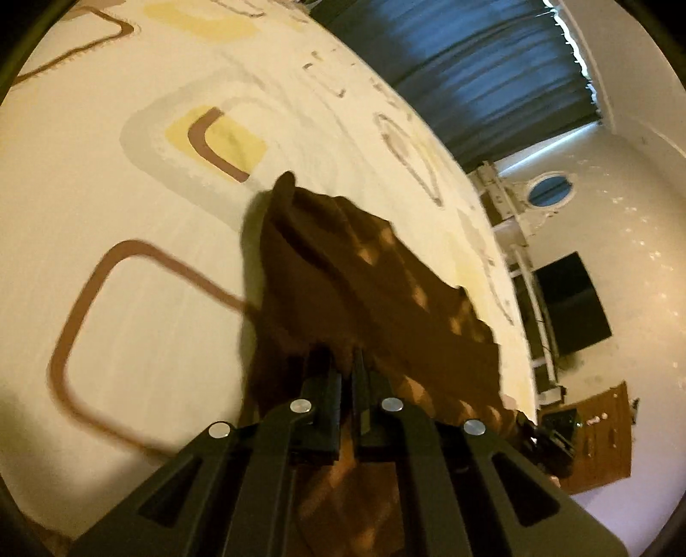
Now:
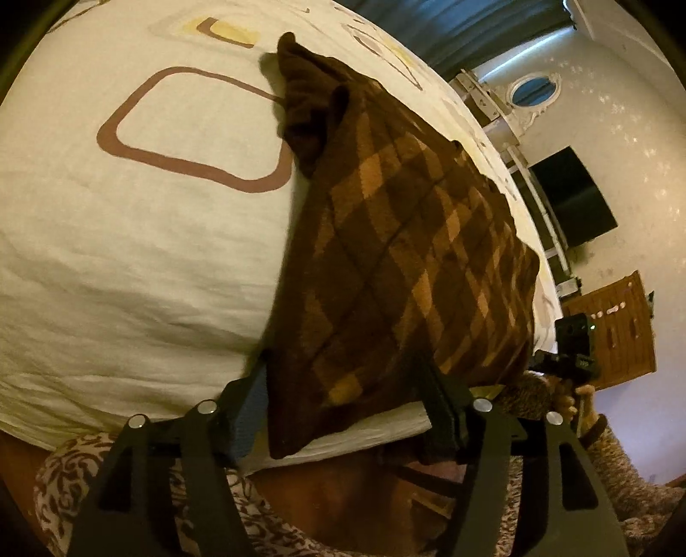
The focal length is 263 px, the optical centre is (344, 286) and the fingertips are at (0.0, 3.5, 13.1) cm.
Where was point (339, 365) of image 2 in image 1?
out of view
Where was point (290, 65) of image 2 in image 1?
[270, 257]
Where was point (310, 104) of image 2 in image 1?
[281, 352]
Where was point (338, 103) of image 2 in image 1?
[315, 362]
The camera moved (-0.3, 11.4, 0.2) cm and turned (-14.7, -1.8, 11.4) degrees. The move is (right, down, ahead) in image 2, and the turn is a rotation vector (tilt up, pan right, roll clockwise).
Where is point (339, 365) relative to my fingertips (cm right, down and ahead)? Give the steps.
In image 1: out of view, so can't triangulate
Depth by eye ≈ 10.5 cm
Right of the camera = (x − centre x) × depth ÷ focal length = (339 − 344) × 10.5 ÷ 263 = -0.2 cm
Down from the camera = (y − centre y) × depth ÷ focal length = (365 − 286) × 10.5 ÷ 263 = 3.2 cm
Offset = (right, down, depth) − fingertips = (-0.2, 3.2, 10.5) − (0.0, 3.5, 13.1) = (-0.2, -0.3, -2.6) cm
Between the fingers? yes
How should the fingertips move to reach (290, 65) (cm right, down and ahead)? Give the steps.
In image 1: (270, 257)
Lens distortion: too large to triangulate
Depth by eye ≈ 13.6 cm
Right of the camera ≈ -4.0 cm
Down from the camera ≈ -16.0 cm
Offset = (right, down, depth) − fingertips = (-4.0, -16.0, 13.6) − (0.0, 3.5, 13.1) = (-4.0, -19.5, 0.5) cm
Between the fingers? no
